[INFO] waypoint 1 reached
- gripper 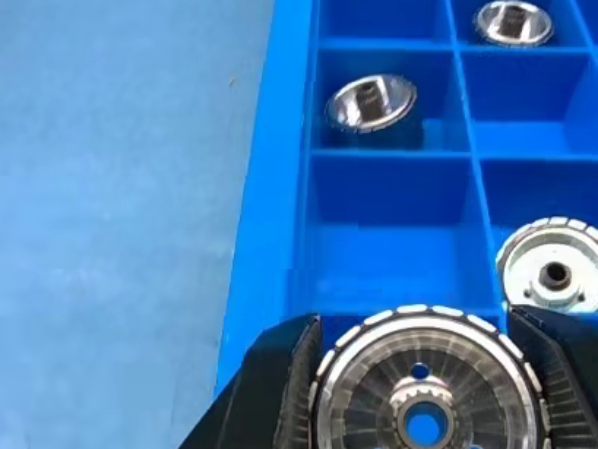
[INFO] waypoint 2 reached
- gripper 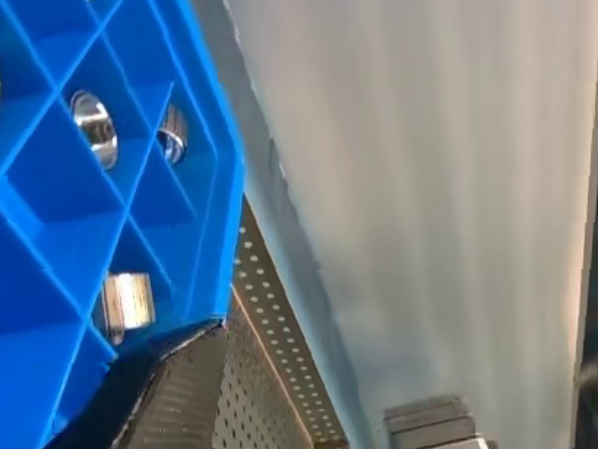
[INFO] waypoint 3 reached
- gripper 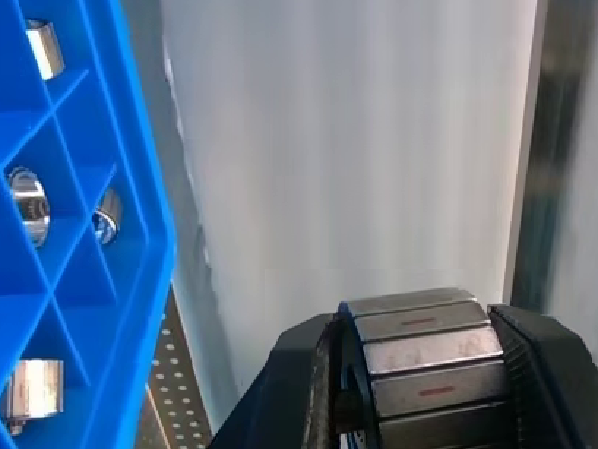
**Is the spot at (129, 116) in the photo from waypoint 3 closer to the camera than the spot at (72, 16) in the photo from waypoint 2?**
Nope.

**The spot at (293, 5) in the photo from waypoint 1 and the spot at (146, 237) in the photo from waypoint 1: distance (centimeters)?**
9.4 cm.

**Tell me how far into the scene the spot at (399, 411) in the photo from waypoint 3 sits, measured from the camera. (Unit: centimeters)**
8.1 cm.

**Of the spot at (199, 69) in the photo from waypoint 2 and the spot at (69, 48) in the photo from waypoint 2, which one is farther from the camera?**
The spot at (199, 69) in the photo from waypoint 2.

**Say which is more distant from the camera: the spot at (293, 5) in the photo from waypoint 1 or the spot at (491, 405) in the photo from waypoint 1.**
The spot at (293, 5) in the photo from waypoint 1.

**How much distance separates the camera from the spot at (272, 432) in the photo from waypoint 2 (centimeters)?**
67.2 cm.

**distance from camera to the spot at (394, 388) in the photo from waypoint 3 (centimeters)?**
8.2 cm.

